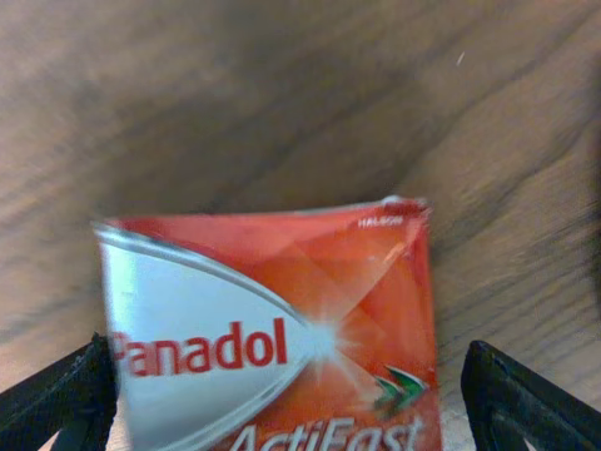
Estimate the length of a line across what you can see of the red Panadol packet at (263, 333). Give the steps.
Actual size ≈ 6.4 cm
Endpoints: (111, 343), (432, 323)
Apparent size = sqrt((432 - 111)^2 + (343 - 323)^2) = 322 px
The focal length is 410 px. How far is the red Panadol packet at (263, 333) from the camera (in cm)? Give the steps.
Depth = focal length * actual size / apparent size = 410 * 6.4 / 322 = 8.1 cm
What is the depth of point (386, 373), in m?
0.08
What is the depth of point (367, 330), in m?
0.08
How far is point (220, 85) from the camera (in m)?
0.12
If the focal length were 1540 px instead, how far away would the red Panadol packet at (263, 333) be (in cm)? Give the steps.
Depth = focal length * actual size / apparent size = 1540 * 6.4 / 322 = 30.6 cm
